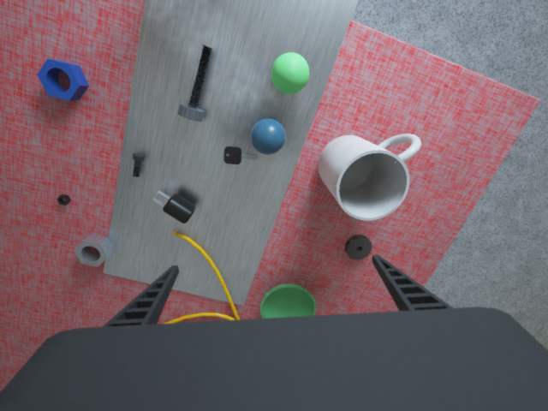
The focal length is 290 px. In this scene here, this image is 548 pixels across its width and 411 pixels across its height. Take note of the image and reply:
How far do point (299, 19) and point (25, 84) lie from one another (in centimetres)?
32.8

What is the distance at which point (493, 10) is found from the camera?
3.574ft

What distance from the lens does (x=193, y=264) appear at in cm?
43.8

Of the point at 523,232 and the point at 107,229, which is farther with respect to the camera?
the point at 523,232

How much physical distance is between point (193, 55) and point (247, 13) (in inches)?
2.97

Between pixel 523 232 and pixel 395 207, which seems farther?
pixel 523 232

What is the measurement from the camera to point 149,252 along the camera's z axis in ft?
1.40

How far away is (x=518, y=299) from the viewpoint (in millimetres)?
1632

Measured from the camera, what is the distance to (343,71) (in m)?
0.35

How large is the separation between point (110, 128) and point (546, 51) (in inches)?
63.20

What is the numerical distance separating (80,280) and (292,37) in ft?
1.49

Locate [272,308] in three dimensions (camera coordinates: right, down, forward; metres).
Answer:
(-0.002, 0.170, 0.474)

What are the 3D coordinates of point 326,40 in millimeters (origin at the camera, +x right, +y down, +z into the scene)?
(61, -191, 335)

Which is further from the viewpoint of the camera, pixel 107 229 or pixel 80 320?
pixel 80 320

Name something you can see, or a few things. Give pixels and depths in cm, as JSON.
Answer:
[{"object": "ball", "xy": [268, 136], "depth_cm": 33.1}, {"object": "bolt", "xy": [193, 104], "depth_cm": 33.6}, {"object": "key", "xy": [236, 155], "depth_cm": 37.6}, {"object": "mug", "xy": [368, 175], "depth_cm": 39.8}, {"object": "plug", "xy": [176, 206], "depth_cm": 37.0}, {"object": "gear", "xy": [356, 243], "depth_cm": 43.0}]

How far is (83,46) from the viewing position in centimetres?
32.7

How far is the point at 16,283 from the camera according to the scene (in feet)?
1.44

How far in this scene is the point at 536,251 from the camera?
4.969ft
